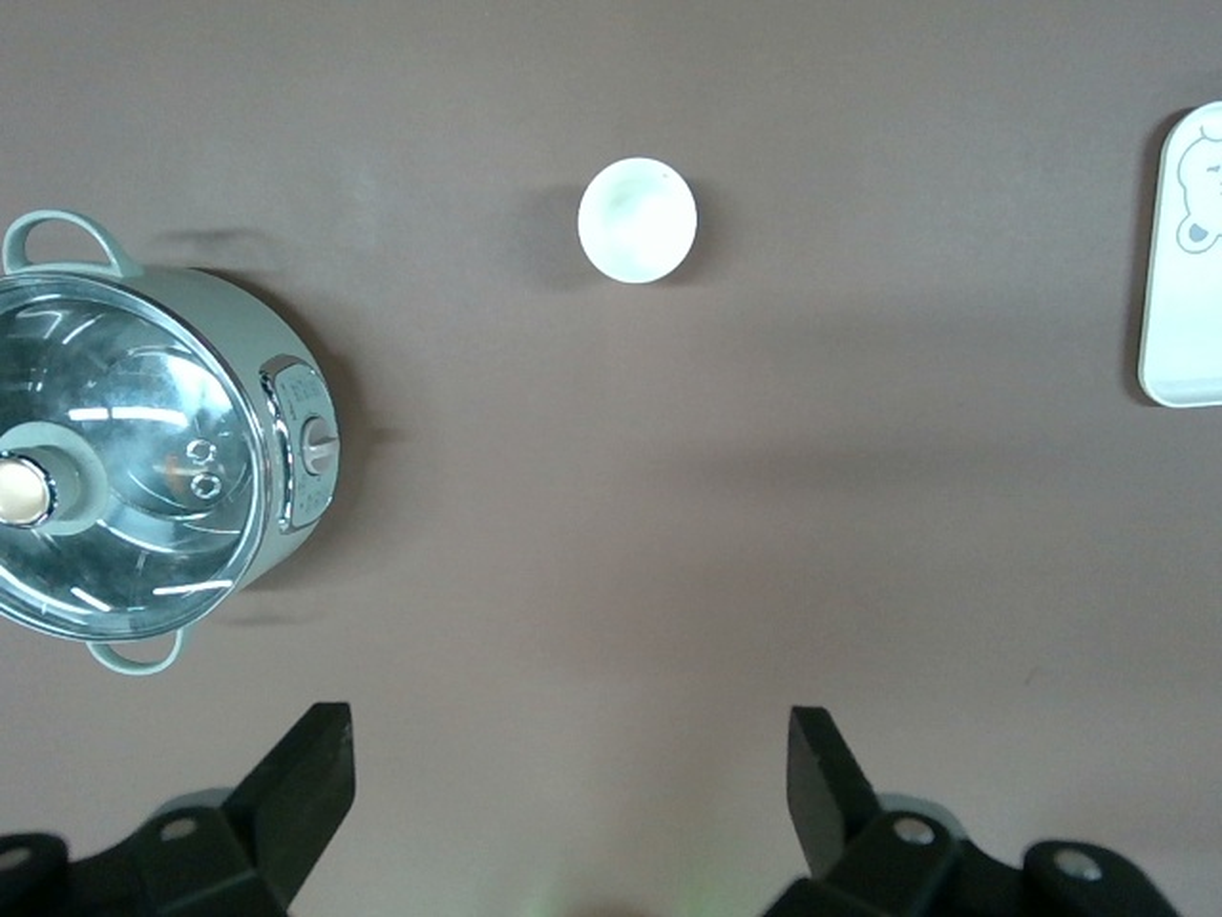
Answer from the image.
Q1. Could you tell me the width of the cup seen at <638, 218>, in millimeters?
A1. Probably around 80 millimeters.

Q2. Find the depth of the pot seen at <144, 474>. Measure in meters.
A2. Somewhere near 0.523 meters.

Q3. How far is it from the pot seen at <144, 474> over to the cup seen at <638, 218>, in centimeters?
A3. Close to 39.2 centimeters.

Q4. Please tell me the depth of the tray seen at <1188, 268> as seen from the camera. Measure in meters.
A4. 0.561 meters.

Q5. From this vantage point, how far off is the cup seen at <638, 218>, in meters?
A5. Roughly 0.495 meters.

